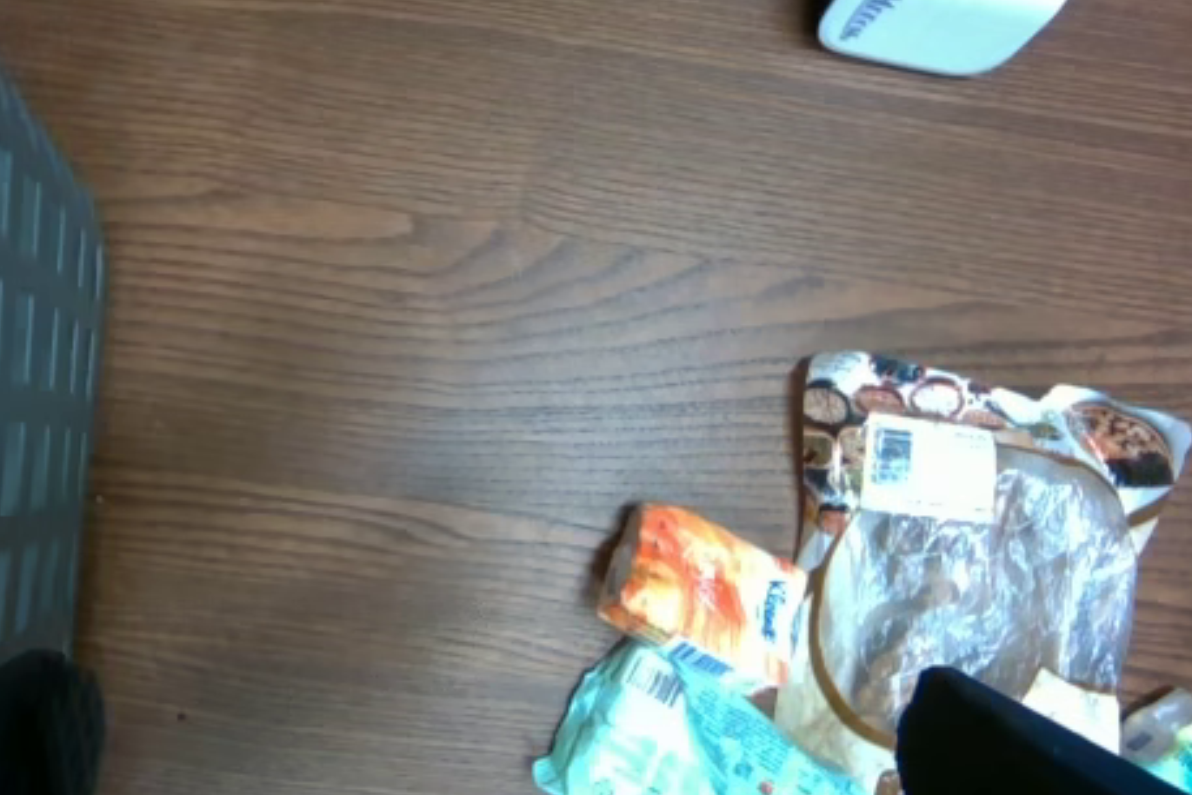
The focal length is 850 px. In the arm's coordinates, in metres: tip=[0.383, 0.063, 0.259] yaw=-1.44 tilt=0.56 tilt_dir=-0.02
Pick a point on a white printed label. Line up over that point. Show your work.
White printed label: pixel (935, 467)
Spot straight below the gripper: (429, 542)
Error right in the picture ≈ 0.203 m
Error up in the picture ≈ 0.034 m
Picture right, in the arm's axes = (cos(yaw), sin(yaw)) = (cos(-1.44), sin(-1.44)) = (0.130, -0.991)
Picture up, in the arm's axes = (-sin(yaw), cos(yaw)) = (0.991, 0.130)
Move = error right * picture right + error up * picture up = 0.203 * (0.130, -0.991) + 0.034 * (0.991, 0.130) = (0.060, -0.197) m
Goal = tip + move = (0.383, 0.063) + (0.060, -0.197) = (0.443, -0.134) m
Length of the move = sqrt(0.060^2 + (-0.197)^2) = 0.206 m
Lined up before moving (within 0.02 m)? 0.206 >= 0.02, so no
